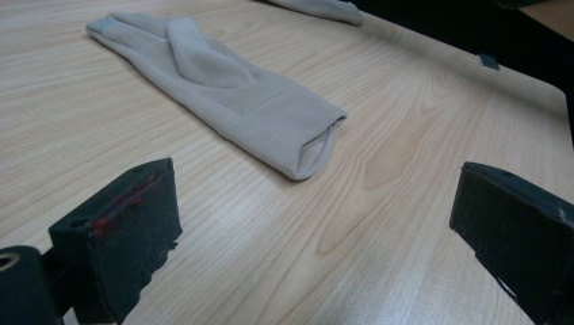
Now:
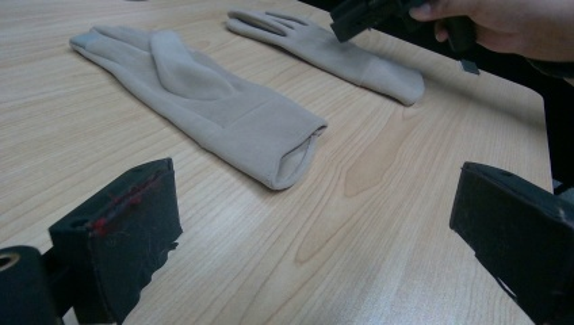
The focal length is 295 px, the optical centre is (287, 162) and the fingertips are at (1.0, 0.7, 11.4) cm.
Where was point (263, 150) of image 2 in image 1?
[283, 139]
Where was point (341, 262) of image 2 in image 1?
[364, 254]
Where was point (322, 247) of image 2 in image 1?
[344, 238]
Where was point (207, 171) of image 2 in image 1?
[226, 159]
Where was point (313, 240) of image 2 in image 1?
[334, 231]
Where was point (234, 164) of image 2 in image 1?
[253, 153]
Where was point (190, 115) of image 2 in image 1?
[207, 103]
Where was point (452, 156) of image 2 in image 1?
[474, 151]
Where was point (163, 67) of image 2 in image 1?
[180, 54]
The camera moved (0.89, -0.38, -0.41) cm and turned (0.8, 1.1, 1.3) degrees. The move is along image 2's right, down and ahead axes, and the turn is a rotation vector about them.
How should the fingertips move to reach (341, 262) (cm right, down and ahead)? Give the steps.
Same point in image 1: (364, 254)
Lens distortion: small
Without the rotation = (364, 254) rotated by (-0.8, -1.1, -1.3) degrees = (360, 256)
Disparity in x = 360 - 341 = 19 px
Pixels from centre = 360 - 287 = 73 px
Depth = (focal length * move right - pixels from centre * move ahead) / disparity = (295 * 0.89 - 73 * (-0.41)) / 19 = (262.55 - (-29.93)) / 19 = 292.48 / 19 = 15.4 cm
Right of the camera = (x - centre x) * depth / focal length = (341 - 287) * 15.4 / 295 = 2.8 cm
Down from the camera = (y - centre y) * depth / focal length = (262 - 162) * 15.4 / 295 = 5.2 cm
Offset = (right, down, depth) - fingertips = (2.8, 5.2, 15.4) - (1.0, 0.7, 11.4) = (1.8, 4.5, 4.0) cm
Between the fingers? no
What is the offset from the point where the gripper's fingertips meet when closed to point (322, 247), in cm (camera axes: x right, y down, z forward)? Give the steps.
Same point in image 1: (344, 238)
Lens distortion: small
Without the rotation = (344, 238) rotated by (-0.8, -1.1, -1.3) degrees = (340, 241)
Disparity in x = 340 - 322 = 18 px
Pixels from centre = 340 - 287 = 53 px
Depth = (focal length * move right - pixels from centre * move ahead) / disparity = (295 * 0.89 - 53 * (-0.41)) / 18 = (262.55 - (-21.73)) / 18 = 284.28 / 18 = 15.8 cm
Right of the camera = (x - centre x) * depth / focal length = (322 - 287) * 15.8 / 295 = 1.9 cm
Down from the camera = (y - centre y) * depth / focal length = (247 - 162) * 15.8 / 295 = 4.6 cm
Offset = (right, down, depth) - fingertips = (1.9, 4.6, 15.8) - (1.0, 0.7, 11.4) = (0.9, 3.9, 4.4) cm
Between the fingers? no
